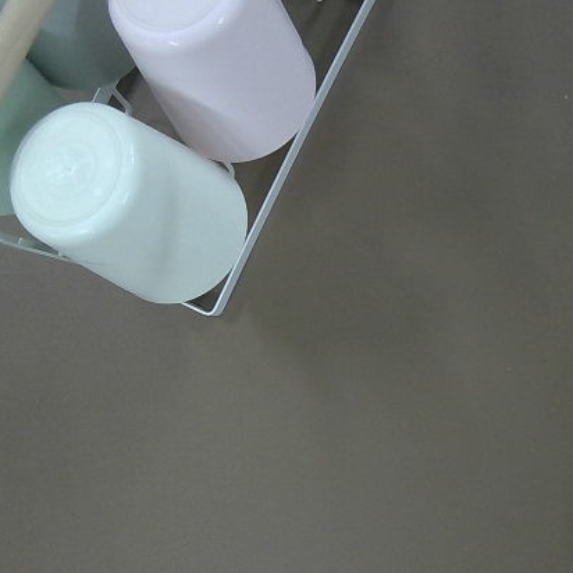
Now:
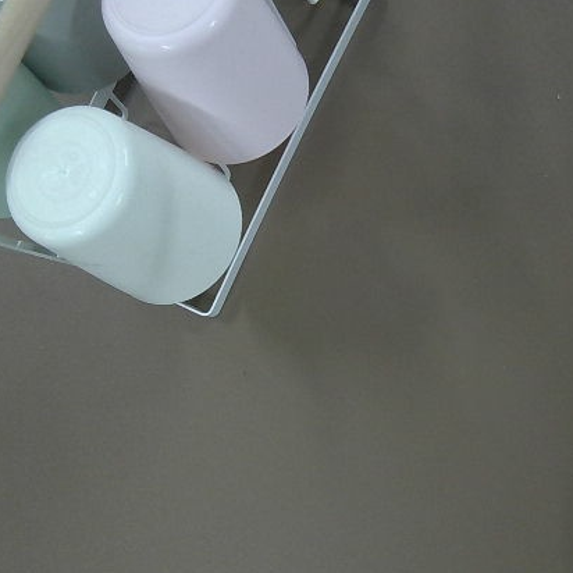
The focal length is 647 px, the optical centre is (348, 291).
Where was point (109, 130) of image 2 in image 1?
[115, 127]
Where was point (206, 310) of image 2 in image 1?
[209, 310]
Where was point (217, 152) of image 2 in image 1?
[223, 150]
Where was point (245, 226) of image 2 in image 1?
[249, 224]
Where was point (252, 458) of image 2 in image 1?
[255, 458]
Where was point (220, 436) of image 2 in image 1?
[223, 435]
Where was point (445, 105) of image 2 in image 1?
[452, 103]
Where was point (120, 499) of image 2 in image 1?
[121, 499]
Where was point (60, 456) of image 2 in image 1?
[61, 455]
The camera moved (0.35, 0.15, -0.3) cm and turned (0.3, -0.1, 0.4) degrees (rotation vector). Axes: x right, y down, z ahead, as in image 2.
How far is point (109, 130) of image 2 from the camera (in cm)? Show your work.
Match in image 1: (115, 127)
Lens distortion: small
Without the rotation = (115, 127) rotated by (-0.3, 0.1, -0.4) degrees = (115, 132)
Parallax in x = 115 - 109 = 6 px, too small to triangulate
Depth ~ 24.2 cm
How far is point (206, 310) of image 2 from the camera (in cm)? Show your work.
Match in image 1: (209, 310)
Lens distortion: small
Without the rotation = (209, 310) rotated by (-0.3, 0.1, -0.4) degrees = (210, 314)
Parallax in x = 210 - 206 = 4 px, too small to triangulate
Depth ~ 39.5 cm
